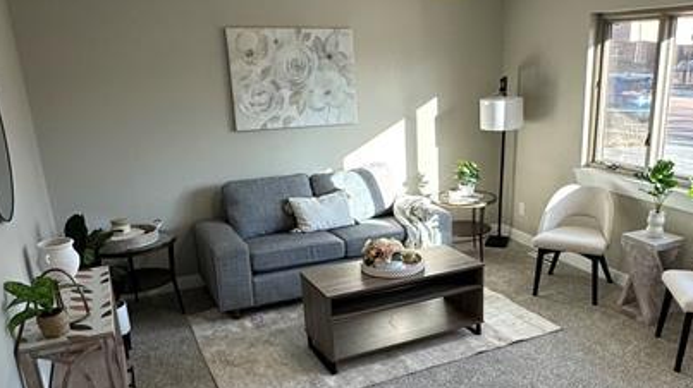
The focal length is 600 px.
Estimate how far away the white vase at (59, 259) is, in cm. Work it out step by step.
Edge pixels: (38, 259), (80, 259)
Physical span ≈ 20.3 cm
Span in pixels = 80 − 38 = 42 px
Depth = focal length × physical span / span in pixels = 600 × 20.3 / 42 = 290.0 cm
